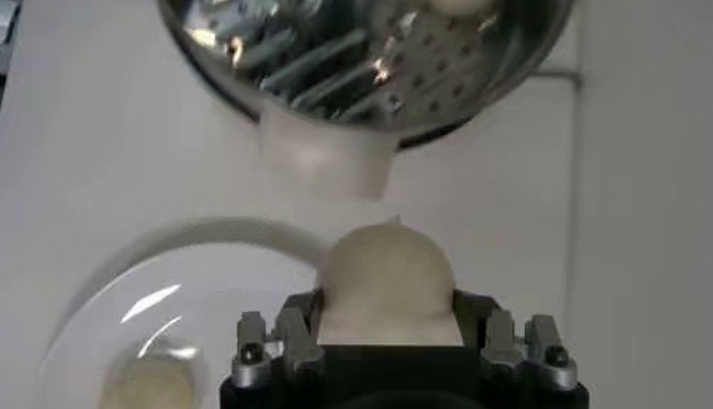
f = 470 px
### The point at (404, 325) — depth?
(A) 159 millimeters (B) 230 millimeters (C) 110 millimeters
(B)

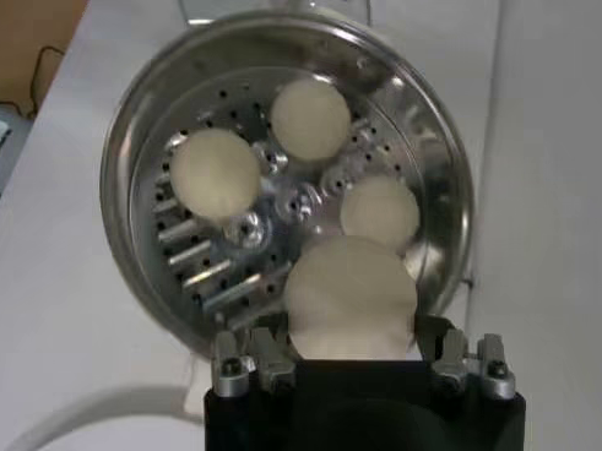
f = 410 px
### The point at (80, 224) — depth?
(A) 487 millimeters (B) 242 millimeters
(A)

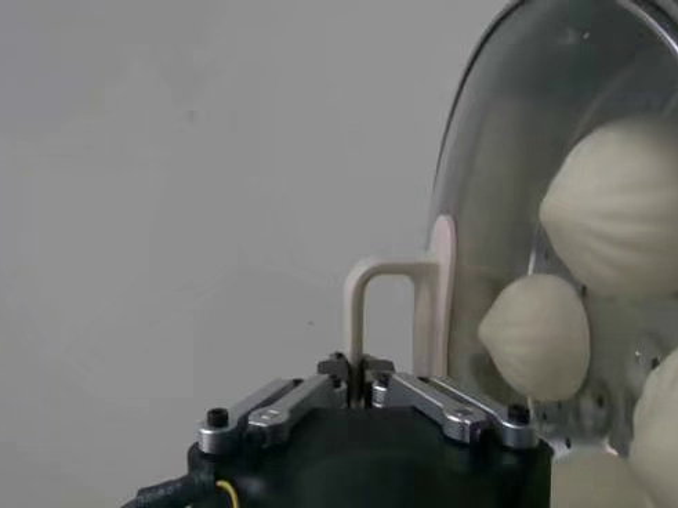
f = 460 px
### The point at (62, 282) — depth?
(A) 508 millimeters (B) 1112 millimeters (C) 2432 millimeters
(A)

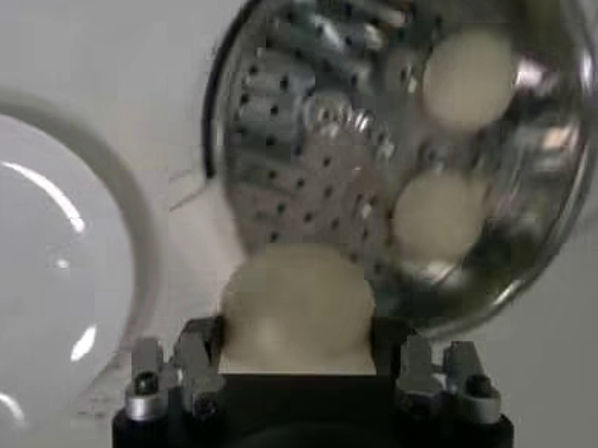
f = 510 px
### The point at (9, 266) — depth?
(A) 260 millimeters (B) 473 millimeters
(B)

